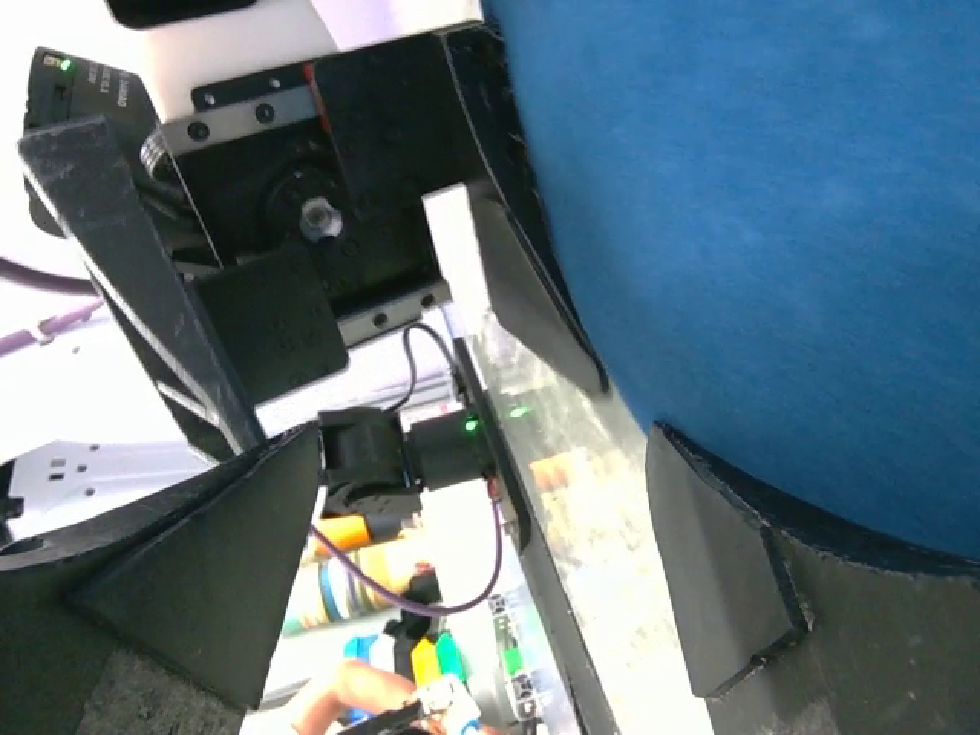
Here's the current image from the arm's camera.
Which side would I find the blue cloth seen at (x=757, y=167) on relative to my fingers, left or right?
right
